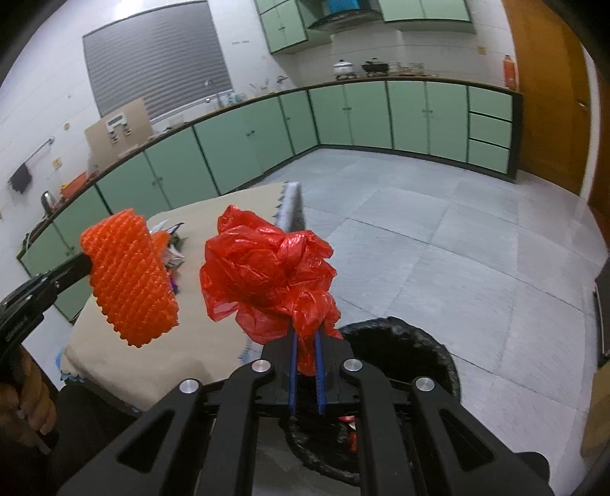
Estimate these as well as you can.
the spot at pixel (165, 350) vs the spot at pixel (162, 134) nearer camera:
The spot at pixel (165, 350).
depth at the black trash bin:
41.7 centimeters.
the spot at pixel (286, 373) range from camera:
7.9 centimeters.
